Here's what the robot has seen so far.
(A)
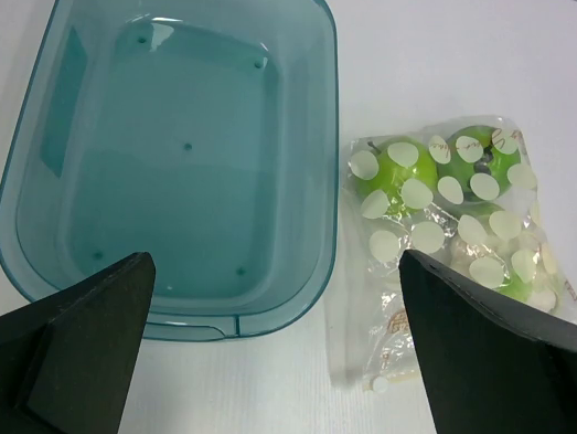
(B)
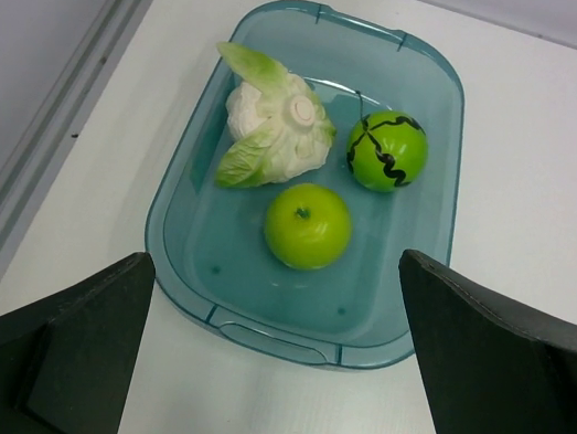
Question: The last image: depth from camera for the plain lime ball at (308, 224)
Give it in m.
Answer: around 0.375 metres

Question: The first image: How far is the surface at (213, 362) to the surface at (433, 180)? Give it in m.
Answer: around 0.259 metres

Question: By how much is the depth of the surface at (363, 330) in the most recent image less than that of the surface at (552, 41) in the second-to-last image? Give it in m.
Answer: 0.247 metres

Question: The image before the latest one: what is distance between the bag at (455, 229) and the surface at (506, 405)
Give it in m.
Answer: around 0.332 metres

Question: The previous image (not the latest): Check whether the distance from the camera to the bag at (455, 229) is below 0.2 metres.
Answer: no

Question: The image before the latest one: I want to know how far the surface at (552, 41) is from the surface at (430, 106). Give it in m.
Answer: around 0.283 metres

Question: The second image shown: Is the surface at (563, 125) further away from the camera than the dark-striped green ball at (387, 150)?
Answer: yes

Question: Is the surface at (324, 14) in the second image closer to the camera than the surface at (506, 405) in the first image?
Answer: no

